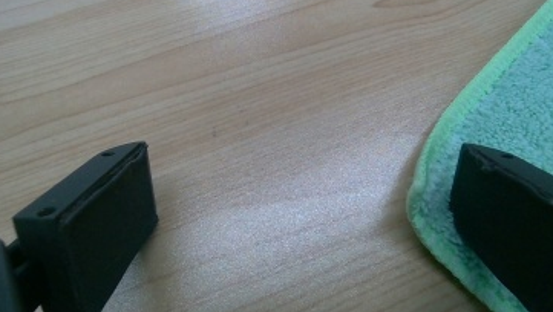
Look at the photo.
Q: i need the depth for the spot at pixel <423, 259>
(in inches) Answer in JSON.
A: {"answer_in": 3.6}
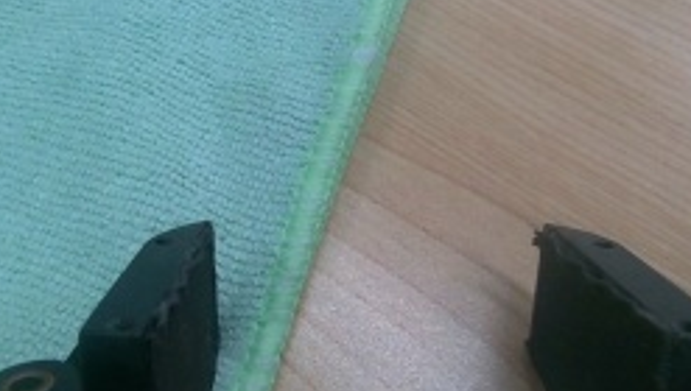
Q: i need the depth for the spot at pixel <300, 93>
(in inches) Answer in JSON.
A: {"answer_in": 4.6}
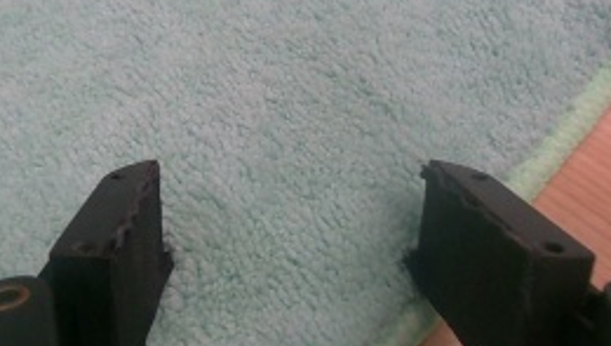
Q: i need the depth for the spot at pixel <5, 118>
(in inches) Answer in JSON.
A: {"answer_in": 4.5}
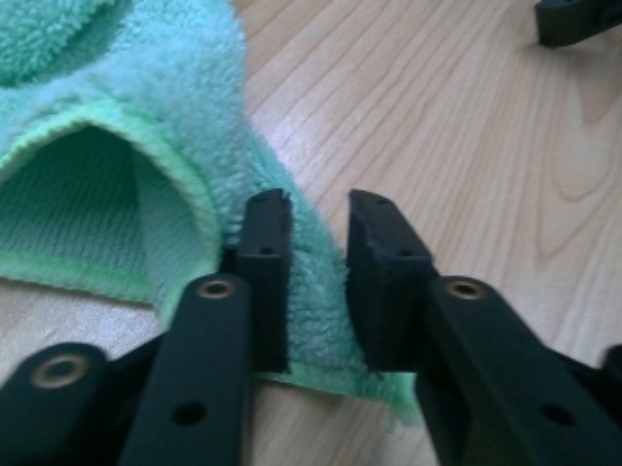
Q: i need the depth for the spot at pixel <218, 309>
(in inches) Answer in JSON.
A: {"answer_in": 2.6}
